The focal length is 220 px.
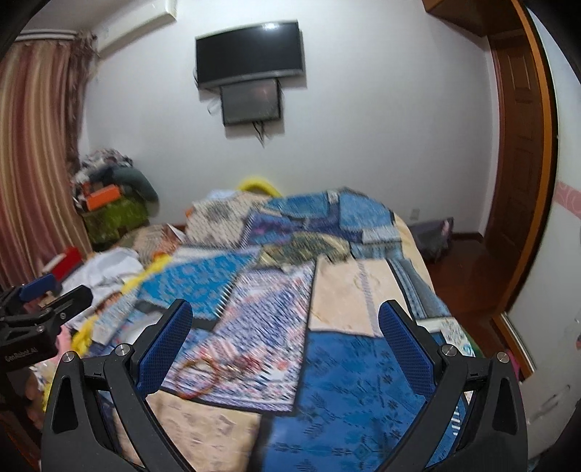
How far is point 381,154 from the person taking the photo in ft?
4.66

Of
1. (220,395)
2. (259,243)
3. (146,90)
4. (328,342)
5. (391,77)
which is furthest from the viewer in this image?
(146,90)

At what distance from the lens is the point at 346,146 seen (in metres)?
1.43

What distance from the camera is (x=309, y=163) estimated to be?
4.951 feet

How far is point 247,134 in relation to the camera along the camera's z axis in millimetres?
1445

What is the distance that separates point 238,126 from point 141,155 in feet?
2.95

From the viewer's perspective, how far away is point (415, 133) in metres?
1.30

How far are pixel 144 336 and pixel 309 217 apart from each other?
80.2 cm

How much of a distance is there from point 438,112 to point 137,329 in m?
2.02

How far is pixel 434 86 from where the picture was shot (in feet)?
3.59

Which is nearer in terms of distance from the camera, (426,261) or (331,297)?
(331,297)

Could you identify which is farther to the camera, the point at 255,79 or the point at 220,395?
the point at 255,79

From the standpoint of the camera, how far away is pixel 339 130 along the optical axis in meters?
1.37

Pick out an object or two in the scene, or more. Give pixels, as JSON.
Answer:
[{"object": "wooden door", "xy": [519, 163]}, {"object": "bangles", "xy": [214, 370]}]

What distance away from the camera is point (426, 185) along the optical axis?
58.16 inches

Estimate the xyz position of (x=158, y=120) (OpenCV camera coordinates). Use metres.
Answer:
(-0.997, -0.953, 1.398)

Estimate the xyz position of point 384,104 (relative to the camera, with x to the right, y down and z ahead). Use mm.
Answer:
(704, -950, 1242)

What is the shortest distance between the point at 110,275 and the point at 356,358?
36.75 inches
